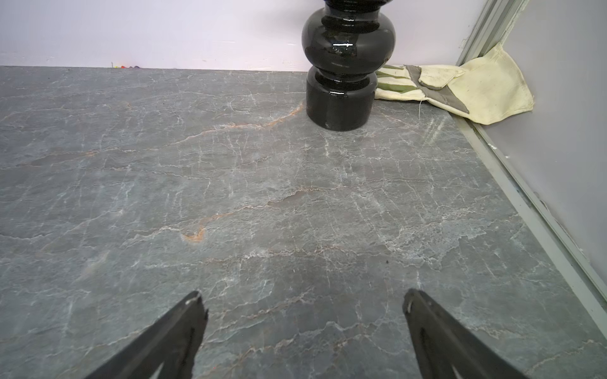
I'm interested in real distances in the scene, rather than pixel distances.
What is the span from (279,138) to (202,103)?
138mm

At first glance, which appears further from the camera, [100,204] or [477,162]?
[477,162]

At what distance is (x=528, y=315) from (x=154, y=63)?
1.855 feet

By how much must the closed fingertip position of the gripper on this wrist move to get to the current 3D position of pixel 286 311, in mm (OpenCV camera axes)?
(-13, 35, 58)

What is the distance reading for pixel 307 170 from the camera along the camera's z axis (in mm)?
237

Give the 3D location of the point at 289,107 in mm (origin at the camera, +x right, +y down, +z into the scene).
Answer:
(-22, -105, 310)

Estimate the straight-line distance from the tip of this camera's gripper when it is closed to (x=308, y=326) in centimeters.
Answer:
6.8

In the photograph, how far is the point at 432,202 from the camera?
214mm

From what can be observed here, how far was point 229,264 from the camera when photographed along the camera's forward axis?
0.567 ft

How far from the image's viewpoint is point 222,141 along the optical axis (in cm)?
26.4

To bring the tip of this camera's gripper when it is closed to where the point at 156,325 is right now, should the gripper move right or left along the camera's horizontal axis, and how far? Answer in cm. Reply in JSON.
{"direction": "left", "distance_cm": 5.5}

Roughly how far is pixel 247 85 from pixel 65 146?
0.782ft

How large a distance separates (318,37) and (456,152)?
8.06 inches

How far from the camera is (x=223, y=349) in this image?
0.140m

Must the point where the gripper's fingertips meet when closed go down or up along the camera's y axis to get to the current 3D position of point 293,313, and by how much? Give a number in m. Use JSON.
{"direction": "down", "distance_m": 0.036}

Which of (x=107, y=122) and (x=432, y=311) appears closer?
(x=432, y=311)

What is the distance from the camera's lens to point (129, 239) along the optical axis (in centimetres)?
18.4

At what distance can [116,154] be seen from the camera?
24.6 centimetres

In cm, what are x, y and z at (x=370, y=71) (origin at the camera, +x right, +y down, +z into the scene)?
(7.1, -11.5, 23.1)

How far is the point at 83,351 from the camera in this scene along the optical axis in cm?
13.8

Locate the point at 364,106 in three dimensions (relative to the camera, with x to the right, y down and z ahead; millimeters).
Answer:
(73, -90, 262)

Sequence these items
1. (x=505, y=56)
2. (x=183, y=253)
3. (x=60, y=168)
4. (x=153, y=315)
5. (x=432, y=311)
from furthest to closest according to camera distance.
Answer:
(x=505, y=56) → (x=60, y=168) → (x=183, y=253) → (x=153, y=315) → (x=432, y=311)

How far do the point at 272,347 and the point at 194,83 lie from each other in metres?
0.365

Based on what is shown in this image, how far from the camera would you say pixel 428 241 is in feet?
0.619

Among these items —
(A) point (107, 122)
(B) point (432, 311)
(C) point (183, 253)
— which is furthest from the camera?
(A) point (107, 122)

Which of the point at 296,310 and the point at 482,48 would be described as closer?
the point at 296,310

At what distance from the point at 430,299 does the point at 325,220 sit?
0.117 m
